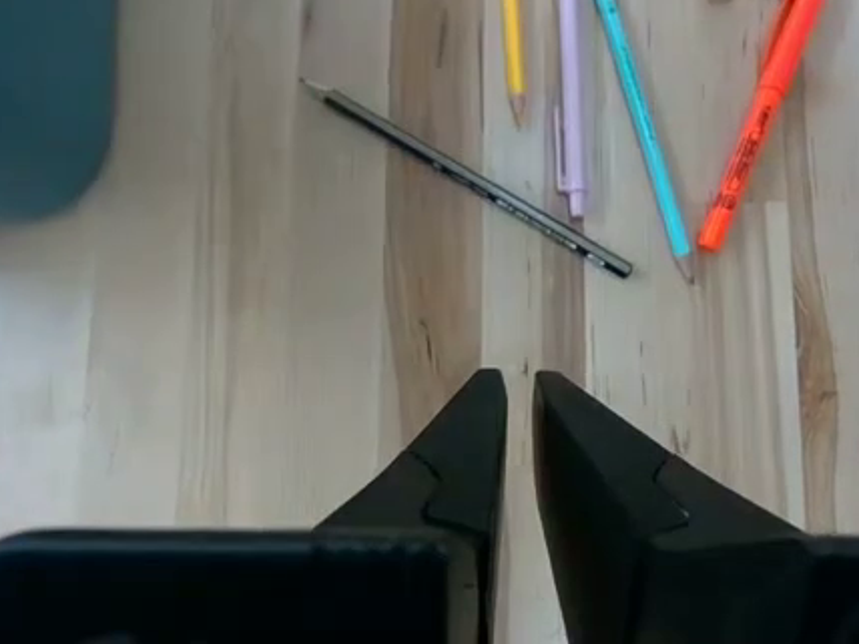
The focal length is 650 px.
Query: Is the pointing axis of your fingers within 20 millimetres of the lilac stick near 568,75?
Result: nope
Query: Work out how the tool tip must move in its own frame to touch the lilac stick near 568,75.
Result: right: 34 millimetres / up: 47 millimetres / forward: 210 millimetres
